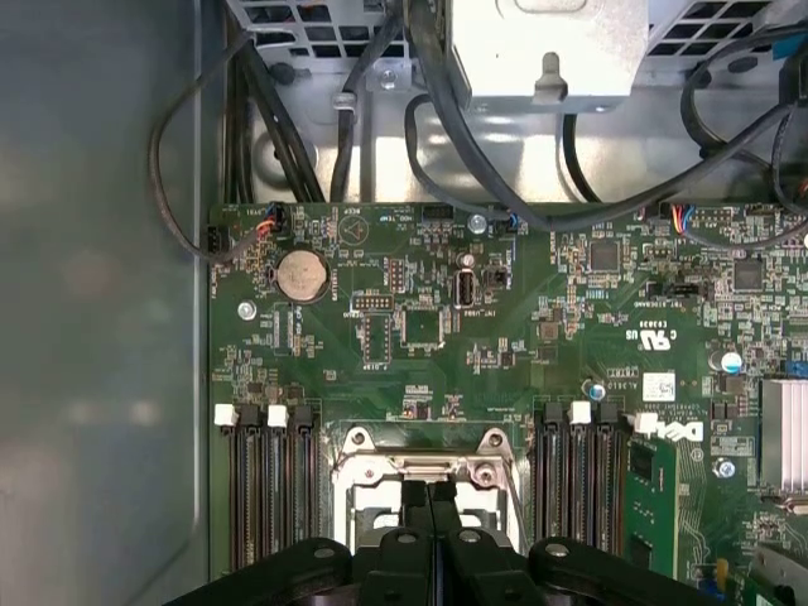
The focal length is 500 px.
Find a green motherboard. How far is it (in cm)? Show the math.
Location: (612, 347)
Endpoints: (209, 390), (761, 406)
Apparent size = √((761 − 209)² + (406 − 390)²) = 552 px
True size ≈ 22.6 cm
Depth = focal length × true size / apparent size = 500 × 22.6 / 552 = 20.5 cm
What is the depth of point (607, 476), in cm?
20.1
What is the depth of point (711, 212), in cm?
20.2
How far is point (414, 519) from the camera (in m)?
0.129
